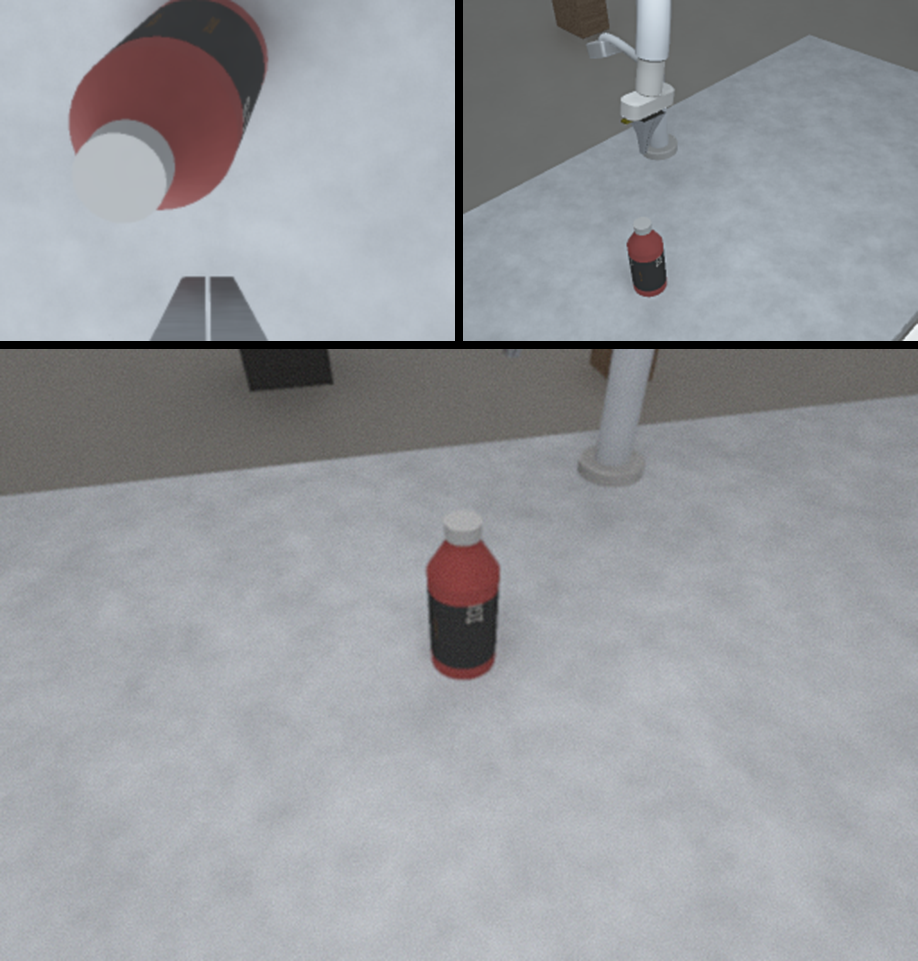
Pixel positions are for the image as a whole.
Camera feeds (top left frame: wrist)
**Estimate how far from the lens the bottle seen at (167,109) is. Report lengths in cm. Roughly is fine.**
Somewhere near 29 centimeters.

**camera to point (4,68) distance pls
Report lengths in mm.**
It's 426 millimeters away.

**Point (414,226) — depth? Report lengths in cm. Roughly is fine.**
Around 42 centimeters.

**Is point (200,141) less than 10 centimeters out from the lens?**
No

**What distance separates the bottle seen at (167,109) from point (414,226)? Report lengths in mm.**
Looks like 183 millimeters.

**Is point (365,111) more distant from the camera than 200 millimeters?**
Yes

